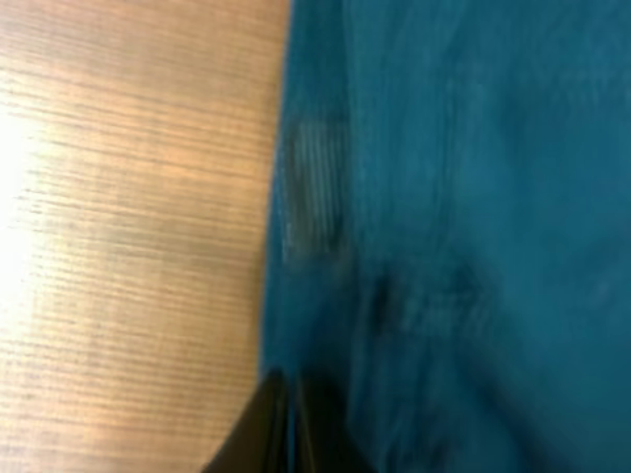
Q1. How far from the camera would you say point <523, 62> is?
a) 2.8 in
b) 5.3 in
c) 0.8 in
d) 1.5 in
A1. b

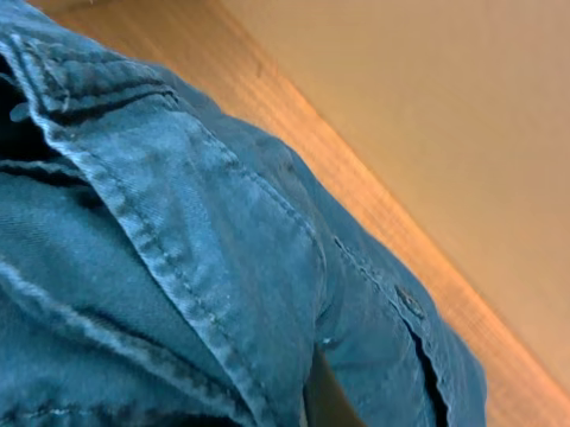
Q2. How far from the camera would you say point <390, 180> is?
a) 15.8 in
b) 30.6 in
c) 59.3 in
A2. a

